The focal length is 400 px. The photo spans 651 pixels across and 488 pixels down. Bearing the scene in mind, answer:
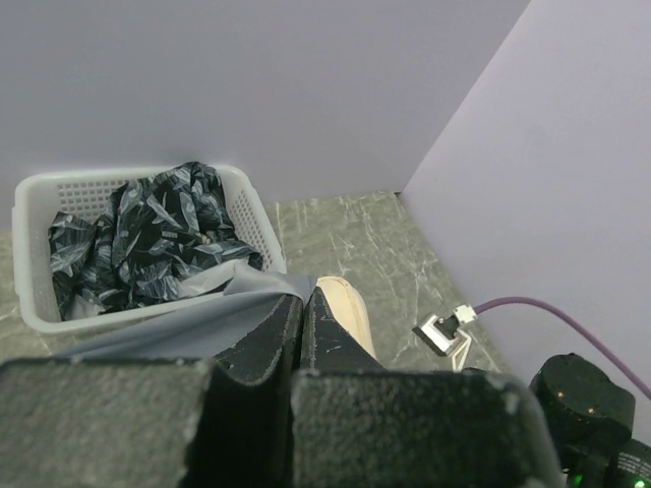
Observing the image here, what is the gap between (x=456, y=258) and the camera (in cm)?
92.2

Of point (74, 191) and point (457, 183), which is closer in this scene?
point (74, 191)

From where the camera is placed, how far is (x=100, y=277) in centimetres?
57.7

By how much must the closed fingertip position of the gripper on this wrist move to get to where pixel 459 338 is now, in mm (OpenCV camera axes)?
(140, 74, 246)

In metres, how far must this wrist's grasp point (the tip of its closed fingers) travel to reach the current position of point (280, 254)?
0.501

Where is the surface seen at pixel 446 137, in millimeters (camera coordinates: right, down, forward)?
(276, -246, 897)

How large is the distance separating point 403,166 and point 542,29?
37.8cm

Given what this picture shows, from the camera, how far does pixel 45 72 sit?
0.478 meters

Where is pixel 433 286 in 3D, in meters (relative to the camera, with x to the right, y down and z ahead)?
(0.240, 0.087, 0.871)

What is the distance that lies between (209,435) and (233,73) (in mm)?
618

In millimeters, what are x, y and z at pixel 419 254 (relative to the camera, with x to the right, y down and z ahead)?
(220, 19, 918)

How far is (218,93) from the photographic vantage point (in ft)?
1.957

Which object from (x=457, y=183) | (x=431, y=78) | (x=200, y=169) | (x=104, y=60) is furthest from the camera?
(x=457, y=183)

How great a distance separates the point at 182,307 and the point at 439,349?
1.122 ft

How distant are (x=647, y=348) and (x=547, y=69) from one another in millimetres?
488

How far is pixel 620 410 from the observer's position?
11.84 inches

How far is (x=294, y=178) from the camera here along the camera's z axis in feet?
2.716

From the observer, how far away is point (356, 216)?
0.923 metres

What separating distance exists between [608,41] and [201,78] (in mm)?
617

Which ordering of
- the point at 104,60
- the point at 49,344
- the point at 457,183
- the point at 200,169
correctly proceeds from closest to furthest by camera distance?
the point at 104,60, the point at 49,344, the point at 200,169, the point at 457,183

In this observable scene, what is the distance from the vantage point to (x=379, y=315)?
774 mm

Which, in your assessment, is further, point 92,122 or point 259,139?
point 259,139

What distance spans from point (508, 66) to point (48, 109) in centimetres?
76.2

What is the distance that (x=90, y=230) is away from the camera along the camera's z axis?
23.85 inches

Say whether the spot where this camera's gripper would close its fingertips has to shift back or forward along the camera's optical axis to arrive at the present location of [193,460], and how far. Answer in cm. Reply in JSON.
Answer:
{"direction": "back", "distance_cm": 11.5}

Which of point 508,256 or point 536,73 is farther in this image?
point 508,256

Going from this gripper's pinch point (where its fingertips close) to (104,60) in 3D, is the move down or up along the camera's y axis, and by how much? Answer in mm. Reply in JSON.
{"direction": "up", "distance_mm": 251}
